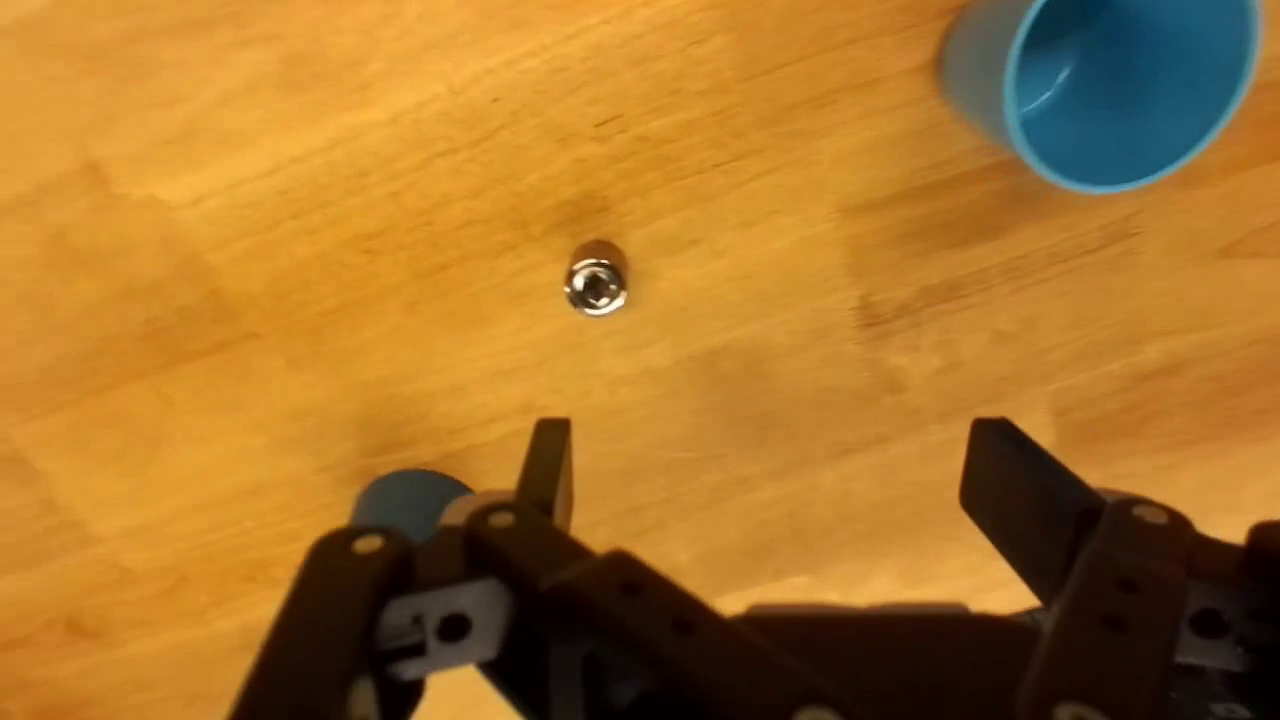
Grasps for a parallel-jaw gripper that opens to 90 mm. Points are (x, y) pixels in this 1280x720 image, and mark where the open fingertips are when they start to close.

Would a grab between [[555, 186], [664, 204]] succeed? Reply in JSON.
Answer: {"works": false, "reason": "misses"}

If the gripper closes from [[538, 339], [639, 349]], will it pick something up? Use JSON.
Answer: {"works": false, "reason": "misses"}

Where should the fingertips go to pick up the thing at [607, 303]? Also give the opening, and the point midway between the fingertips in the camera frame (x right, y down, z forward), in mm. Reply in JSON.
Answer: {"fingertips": [[546, 263], [651, 279]], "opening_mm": 48, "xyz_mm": [-20, -42, 333]}

